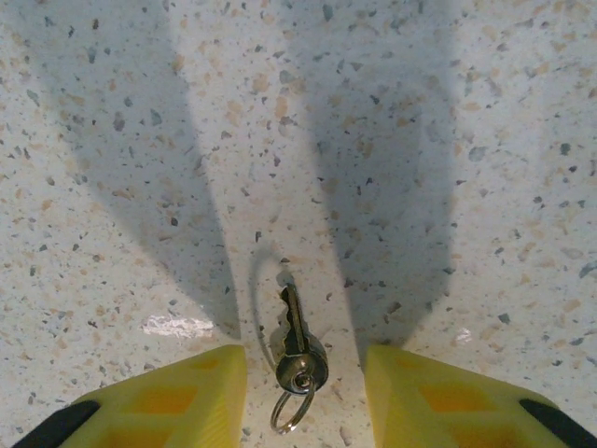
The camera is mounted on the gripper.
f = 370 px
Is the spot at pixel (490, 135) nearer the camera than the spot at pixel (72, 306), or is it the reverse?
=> the spot at pixel (490, 135)
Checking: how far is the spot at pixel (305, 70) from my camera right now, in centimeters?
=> 8.1 cm
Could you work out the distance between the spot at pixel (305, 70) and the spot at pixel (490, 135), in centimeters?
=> 4.3 cm
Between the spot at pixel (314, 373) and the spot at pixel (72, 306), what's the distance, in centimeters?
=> 7.1 cm
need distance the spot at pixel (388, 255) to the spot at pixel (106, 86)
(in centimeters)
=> 7.9 cm
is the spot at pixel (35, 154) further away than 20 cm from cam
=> no
